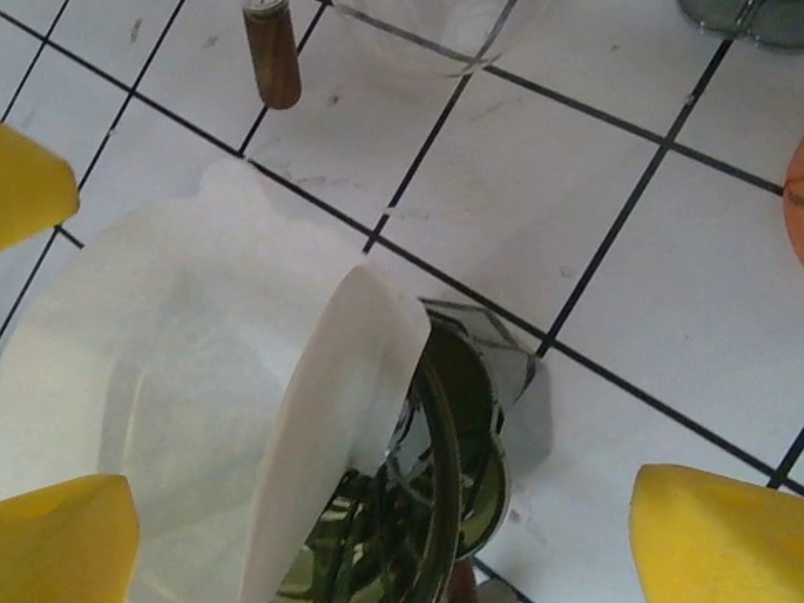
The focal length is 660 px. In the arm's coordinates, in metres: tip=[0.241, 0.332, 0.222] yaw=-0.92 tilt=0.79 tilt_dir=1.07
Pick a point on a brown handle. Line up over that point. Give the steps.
Brown handle: at (271, 39)
Spot straight below the gripper: (453, 483)
Error right in the image: about -0.099 m
Error up in the image: about 0.176 m
Image right, in the arm's axes = (cos(yaw), sin(yaw)) = (cos(-0.92), sin(-0.92)) = (0.606, -0.796)
Image up, in the arm's axes = (-sin(yaw), cos(yaw)) = (0.796, 0.606)
Move = error right * image right + error up * image up = -0.099 * (0.606, -0.796) + 0.176 * (0.796, 0.606) = (0.080, 0.185) m
New position = tip + move = (0.241, 0.332) + (0.080, 0.185) = (0.321, 0.517) m
Length of the move = sqrt(0.080^2 + 0.185^2) = 0.202 m
Lined up already (within 0.02 m)? 0.202 >= 0.02, so no
